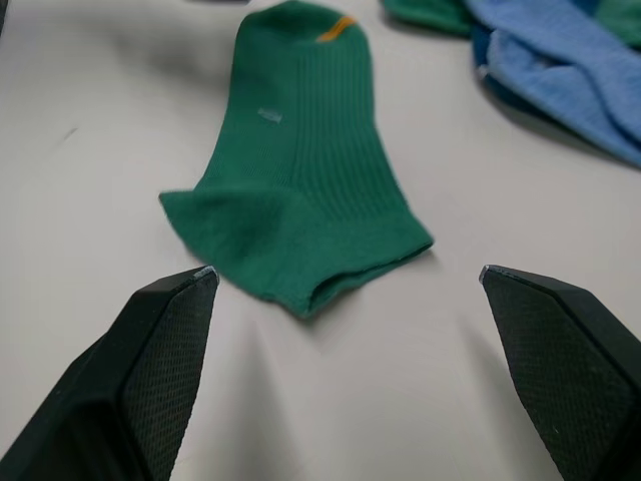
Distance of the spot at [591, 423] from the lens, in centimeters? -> Close to 6.4 centimeters.
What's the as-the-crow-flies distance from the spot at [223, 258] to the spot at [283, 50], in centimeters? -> That's roughly 15.9 centimeters.
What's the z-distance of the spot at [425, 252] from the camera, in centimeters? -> It's roughly 16.1 centimeters from the lens.
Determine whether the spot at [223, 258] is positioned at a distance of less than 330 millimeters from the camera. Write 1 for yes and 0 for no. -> 1
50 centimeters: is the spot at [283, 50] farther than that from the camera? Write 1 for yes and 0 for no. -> 0
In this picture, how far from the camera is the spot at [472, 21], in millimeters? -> It's 258 millimeters away.
